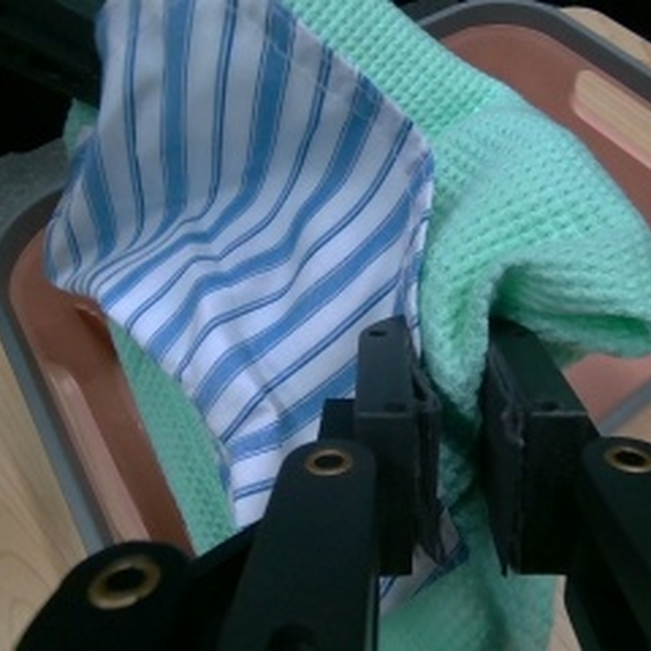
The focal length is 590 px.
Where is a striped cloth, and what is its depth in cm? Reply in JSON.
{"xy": [234, 234], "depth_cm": 12.2}
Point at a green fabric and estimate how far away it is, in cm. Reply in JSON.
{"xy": [543, 259], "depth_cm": 8.6}
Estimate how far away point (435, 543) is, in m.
0.086
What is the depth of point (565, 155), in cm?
9.3
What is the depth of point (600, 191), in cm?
9.1
